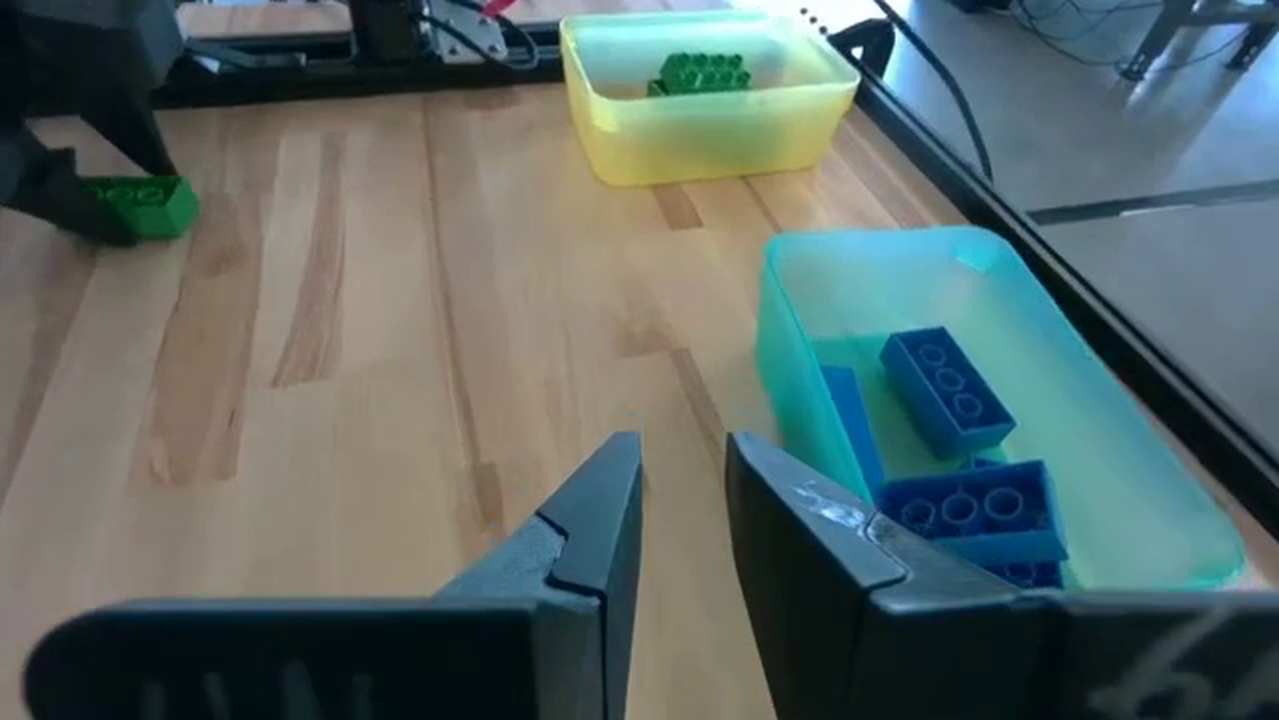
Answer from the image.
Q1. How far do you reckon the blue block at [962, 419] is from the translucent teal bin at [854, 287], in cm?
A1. Approx. 8.3 cm

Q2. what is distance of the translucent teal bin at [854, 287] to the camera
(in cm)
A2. Approx. 33.6 cm

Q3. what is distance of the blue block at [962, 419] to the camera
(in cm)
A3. Approx. 30.0 cm

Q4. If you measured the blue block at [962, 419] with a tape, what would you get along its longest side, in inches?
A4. Approx. 2.7 in

